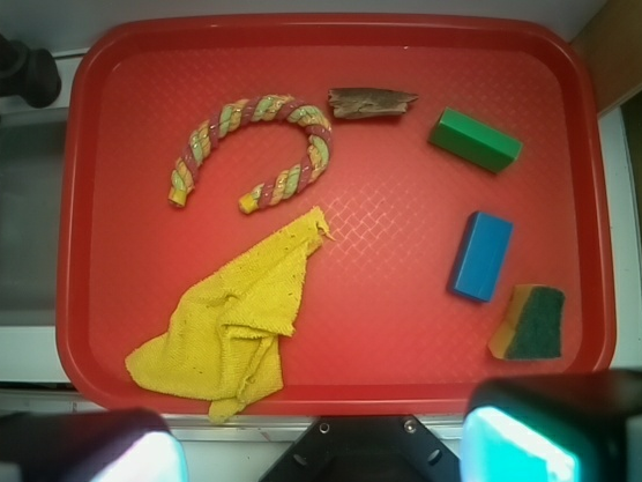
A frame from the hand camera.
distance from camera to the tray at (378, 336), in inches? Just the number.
11.1
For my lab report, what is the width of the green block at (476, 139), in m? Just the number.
0.029
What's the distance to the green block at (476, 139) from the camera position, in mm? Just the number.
269
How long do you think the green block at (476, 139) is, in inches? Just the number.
2.5
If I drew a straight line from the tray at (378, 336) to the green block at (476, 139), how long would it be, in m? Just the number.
0.159
